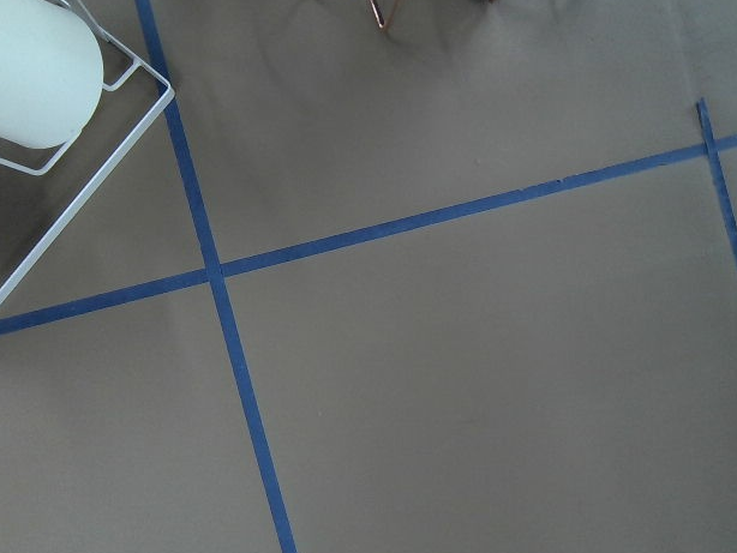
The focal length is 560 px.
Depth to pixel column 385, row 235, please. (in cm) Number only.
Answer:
40.9
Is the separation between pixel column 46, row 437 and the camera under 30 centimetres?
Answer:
No.
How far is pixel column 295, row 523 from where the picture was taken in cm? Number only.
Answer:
39.5
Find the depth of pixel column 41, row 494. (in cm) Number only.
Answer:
37.2
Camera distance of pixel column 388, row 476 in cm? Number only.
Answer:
40.4
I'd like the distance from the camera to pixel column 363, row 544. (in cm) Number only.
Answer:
40.1
